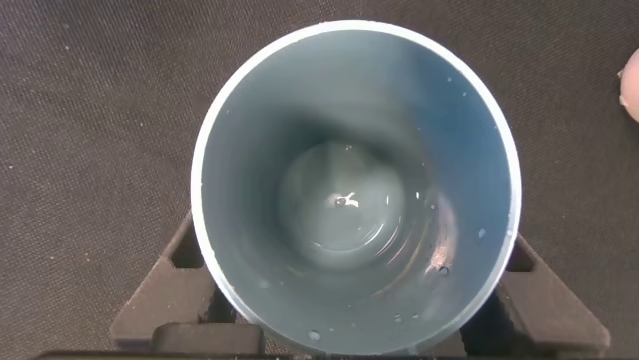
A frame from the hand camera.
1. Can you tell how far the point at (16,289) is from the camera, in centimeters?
Around 16.0 cm.
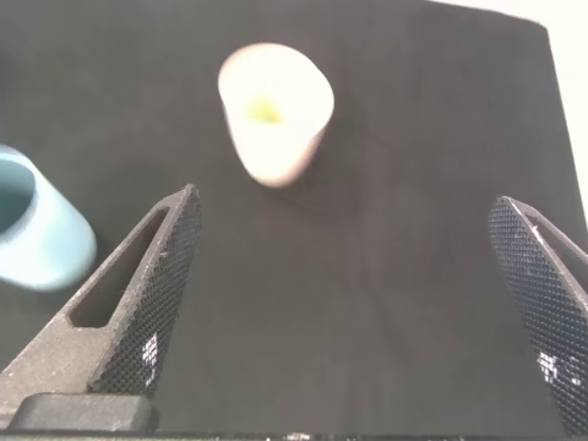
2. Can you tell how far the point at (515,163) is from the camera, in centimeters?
Around 42.9 cm.
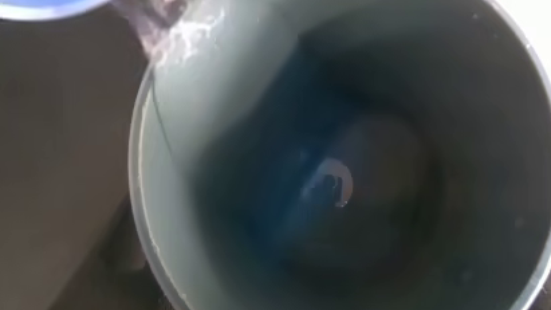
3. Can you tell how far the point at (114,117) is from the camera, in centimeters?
Around 29.2 cm.
